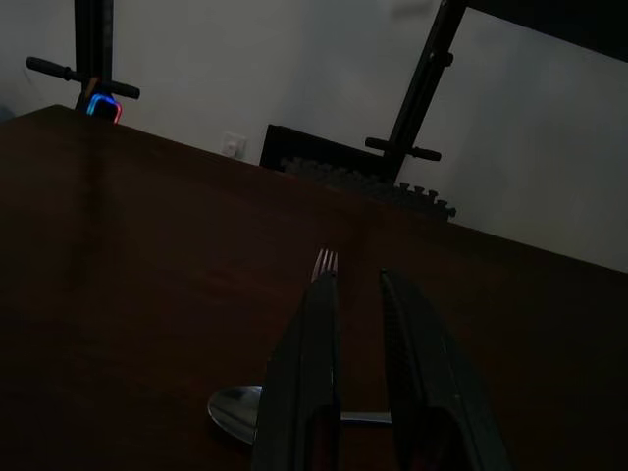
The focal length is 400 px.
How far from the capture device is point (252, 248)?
36.9 cm

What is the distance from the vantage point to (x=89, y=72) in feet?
2.95

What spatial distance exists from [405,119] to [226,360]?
3.316ft

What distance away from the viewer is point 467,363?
78mm

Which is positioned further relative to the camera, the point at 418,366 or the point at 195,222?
the point at 195,222

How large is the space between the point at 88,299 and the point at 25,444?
9.7 cm

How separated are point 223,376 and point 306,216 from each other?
0.24 meters

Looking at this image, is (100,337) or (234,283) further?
(234,283)

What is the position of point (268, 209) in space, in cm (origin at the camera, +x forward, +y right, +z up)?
(44.1, -5.0, 2.5)

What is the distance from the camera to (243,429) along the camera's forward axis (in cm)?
21.1

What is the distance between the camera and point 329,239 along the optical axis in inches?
16.77

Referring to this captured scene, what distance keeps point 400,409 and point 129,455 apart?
17.4 cm

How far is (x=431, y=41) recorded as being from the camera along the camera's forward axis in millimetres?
1054

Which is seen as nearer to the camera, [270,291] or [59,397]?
[59,397]

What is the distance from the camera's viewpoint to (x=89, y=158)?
418 millimetres

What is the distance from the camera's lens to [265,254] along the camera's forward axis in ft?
1.21

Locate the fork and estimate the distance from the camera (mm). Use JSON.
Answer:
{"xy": [324, 263], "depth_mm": 385}

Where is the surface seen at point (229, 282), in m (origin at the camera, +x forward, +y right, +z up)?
(0.321, -0.068, -0.041)
